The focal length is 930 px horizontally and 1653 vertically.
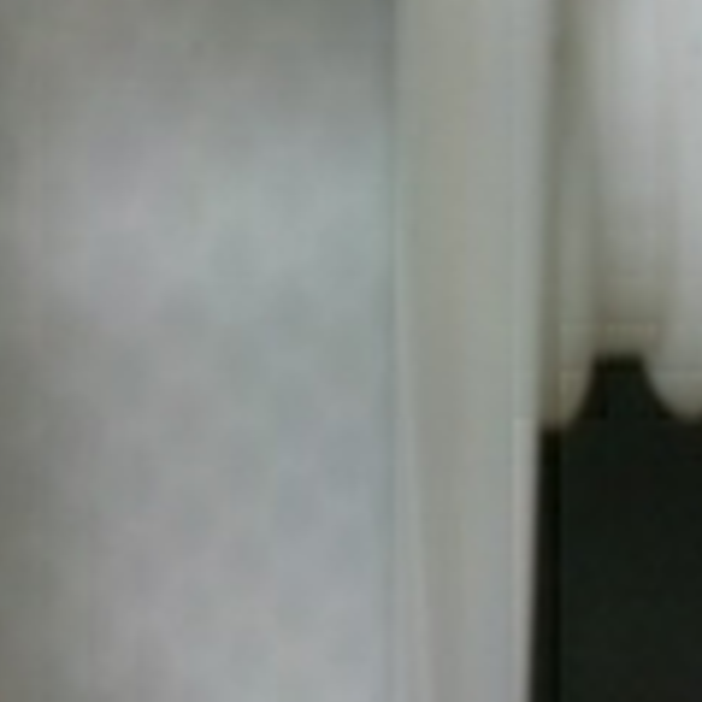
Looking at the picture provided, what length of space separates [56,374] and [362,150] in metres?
0.034

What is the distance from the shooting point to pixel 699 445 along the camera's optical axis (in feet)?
0.348

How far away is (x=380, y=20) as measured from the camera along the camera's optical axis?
0.297 ft

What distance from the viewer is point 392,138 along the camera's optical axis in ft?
0.306

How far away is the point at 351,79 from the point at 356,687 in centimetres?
4.0

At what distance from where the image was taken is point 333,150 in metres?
0.093

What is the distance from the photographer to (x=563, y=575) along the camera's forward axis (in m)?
0.109

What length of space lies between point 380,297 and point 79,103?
0.032 meters

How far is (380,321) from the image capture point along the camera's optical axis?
0.321ft

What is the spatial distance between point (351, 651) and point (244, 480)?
0.017 m

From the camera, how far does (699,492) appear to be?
107 millimetres

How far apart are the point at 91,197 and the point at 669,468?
6.6 centimetres

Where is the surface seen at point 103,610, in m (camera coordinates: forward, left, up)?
(0.104, 0.027, -0.016)

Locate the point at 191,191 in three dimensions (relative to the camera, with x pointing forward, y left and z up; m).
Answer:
(0.093, 0.016, 0.009)

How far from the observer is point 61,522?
0.101 metres

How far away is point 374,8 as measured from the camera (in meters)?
0.090

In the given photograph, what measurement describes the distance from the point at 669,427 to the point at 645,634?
1.5 centimetres

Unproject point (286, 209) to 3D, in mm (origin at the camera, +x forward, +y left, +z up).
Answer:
(94, 7, 8)
